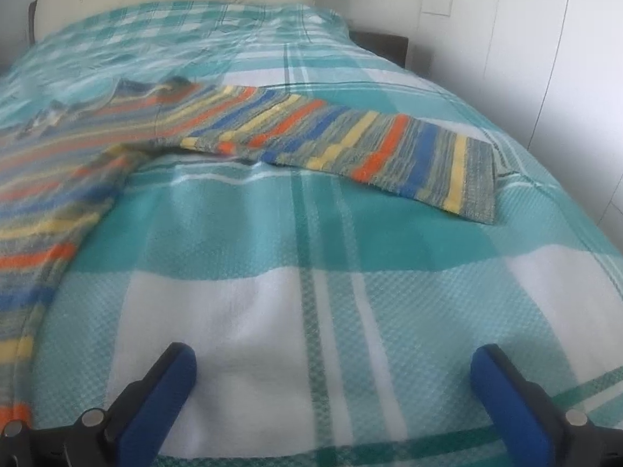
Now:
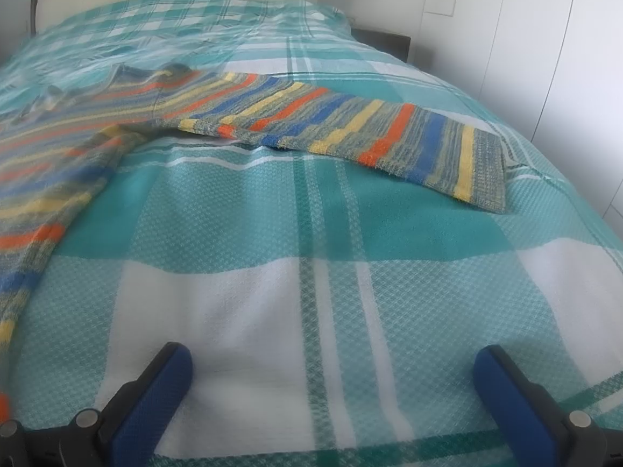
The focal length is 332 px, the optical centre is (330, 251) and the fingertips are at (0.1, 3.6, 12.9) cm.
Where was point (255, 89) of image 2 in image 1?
[253, 102]
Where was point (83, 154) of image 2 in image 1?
[90, 173]
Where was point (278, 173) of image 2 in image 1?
[277, 188]
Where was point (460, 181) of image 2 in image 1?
[450, 193]
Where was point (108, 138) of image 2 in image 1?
[113, 157]
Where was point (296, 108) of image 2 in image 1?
[293, 123]
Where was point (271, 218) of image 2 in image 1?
[272, 231]
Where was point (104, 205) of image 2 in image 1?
[112, 223]
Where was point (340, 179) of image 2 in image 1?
[336, 194]
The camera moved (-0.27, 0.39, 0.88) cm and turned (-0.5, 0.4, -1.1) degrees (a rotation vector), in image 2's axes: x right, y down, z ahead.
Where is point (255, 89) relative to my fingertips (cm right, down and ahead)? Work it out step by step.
Same point in image 1: (253, 102)
Lens distortion: too large to triangulate
Depth: about 27.6 cm
Right of the camera: about -7.0 cm
Down from the camera: about -15.1 cm
Offset = (right, down, depth) - fingertips = (-7.0, -15.1, 27.6) - (0.1, 3.6, 12.9) = (-7.1, -18.7, 14.7) cm
Between the fingers? no
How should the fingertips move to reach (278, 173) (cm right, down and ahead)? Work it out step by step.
Same point in image 1: (277, 188)
Lens distortion: small
With the camera's turn undone = (277, 188) rotated by (0.5, -0.4, 1.1) degrees = (276, 184)
Shift in y = 184 - 173 = 11 px
Pixels from centre = 184 - 251 = -67 px
Depth = (focal length * move down - pixels from centre * move ahead) / shift = (332 * 0.39 - (-67) * 0.88) / 11 = (129.48 - (-58.96)) / 11 = 188.44 / 11 = 17.1 cm
Right of the camera = (x - centre x) * depth / focal length = (278 - 330) * 17.1 / 332 = -2.7 cm
Down from the camera = (y - centre y) * depth / focal length = (173 - 251) * 17.1 / 332 = -4.0 cm
Offset = (right, down, depth) - fingertips = (-2.7, -4.0, 17.1) - (0.1, 3.6, 12.9) = (-2.8, -7.6, 4.2) cm
Between the fingers? no
